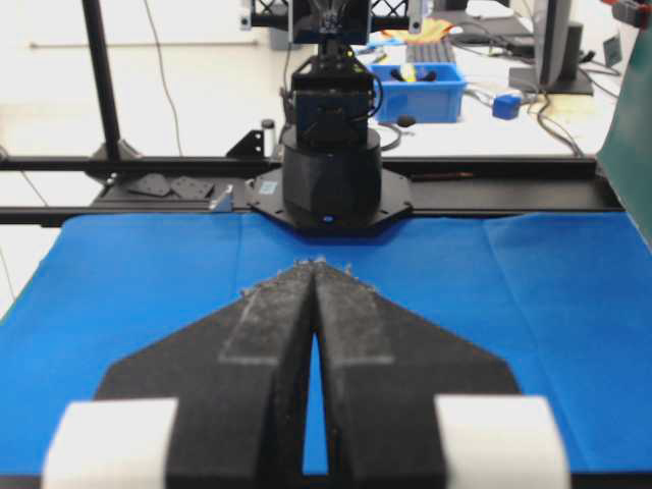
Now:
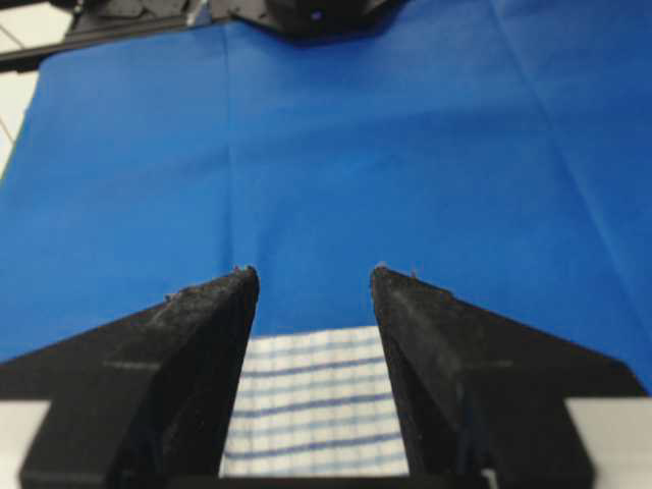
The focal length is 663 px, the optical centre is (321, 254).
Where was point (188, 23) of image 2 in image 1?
[211, 208]
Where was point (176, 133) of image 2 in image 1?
[181, 301]
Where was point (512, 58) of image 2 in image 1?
[502, 280]
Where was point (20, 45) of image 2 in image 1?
[45, 203]
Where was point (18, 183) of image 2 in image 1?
[19, 324]
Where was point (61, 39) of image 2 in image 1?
[89, 204]
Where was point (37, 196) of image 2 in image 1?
[34, 338]
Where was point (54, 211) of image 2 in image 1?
[48, 355]
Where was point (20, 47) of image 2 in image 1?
[45, 204]
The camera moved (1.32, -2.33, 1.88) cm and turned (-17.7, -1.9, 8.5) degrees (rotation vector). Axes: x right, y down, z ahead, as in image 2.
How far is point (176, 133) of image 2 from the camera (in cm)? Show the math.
Match in image 1: (181, 301)
Lens distortion: small
With the camera's turn undone = (181, 301) rotated by (17.7, 1.9, -8.5) degrees = (194, 113)
Shift in y = 113 - 133 = -20 px
Pixels from centre = 113 - 254 = -141 px
Depth = (focal length * move down - pixels from centre * move ahead) / shift = (663 * (-2.33) - (-141) * 1.88) / (-20) = (-1544.79 - (-265.08)) / (-20) = -1279.71 / (-20) = 64.0 cm
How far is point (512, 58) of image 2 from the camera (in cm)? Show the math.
Match in image 1: (502, 280)
Lens distortion: small
With the camera's turn undone = (502, 280) rotated by (17.7, 1.9, -8.5) degrees = (521, 40)
Shift in y = 40 - 58 = -18 px
Pixels from centre = 40 - 254 = -214 px
Depth = (focal length * move down - pixels from centre * move ahead) / shift = (663 * (-2.33) - (-214) * 1.88) / (-18) = (-1544.79 - (-402.32)) / (-18) = -1142.47 / (-18) = 63.5 cm
